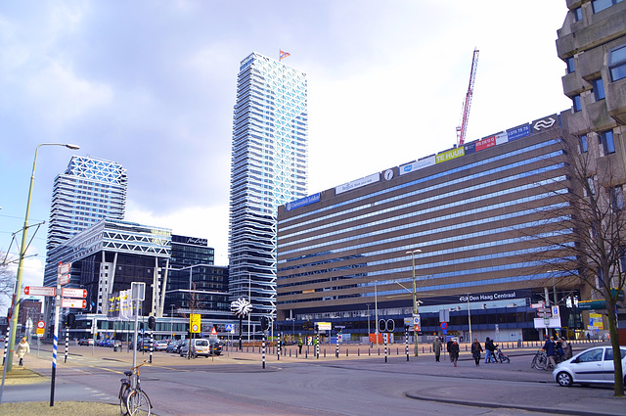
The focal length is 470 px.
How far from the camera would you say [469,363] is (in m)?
35.4

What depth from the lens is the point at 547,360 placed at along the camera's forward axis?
26.8 meters

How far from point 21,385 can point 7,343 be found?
166 inches

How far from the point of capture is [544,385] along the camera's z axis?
1980 centimetres

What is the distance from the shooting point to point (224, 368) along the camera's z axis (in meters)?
31.3

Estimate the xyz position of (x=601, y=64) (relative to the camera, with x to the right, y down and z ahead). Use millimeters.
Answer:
(14197, -7086, 23078)

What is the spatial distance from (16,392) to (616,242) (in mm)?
21536

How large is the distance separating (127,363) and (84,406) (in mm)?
26035

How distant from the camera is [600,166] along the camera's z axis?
25812 millimetres

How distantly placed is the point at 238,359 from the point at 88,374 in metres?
19.0

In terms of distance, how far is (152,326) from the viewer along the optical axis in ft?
107

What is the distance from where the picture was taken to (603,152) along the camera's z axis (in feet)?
87.5

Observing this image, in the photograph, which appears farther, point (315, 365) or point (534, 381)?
point (315, 365)

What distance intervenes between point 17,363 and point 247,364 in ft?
53.3

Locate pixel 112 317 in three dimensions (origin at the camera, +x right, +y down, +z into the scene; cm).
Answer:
(-3297, 1806, 7719)

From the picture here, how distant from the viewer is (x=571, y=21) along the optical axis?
100 feet

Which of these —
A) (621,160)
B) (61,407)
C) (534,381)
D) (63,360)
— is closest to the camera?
(61,407)

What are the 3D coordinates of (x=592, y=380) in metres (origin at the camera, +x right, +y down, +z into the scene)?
(10.75, 6.63, 18.03)

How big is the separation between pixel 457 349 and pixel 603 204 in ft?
45.8

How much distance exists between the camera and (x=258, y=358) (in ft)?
146

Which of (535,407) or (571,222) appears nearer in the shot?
(535,407)

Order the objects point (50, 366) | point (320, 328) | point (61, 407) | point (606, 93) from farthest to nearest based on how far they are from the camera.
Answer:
1. point (320, 328)
2. point (50, 366)
3. point (606, 93)
4. point (61, 407)

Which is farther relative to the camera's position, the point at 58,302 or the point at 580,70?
the point at 580,70
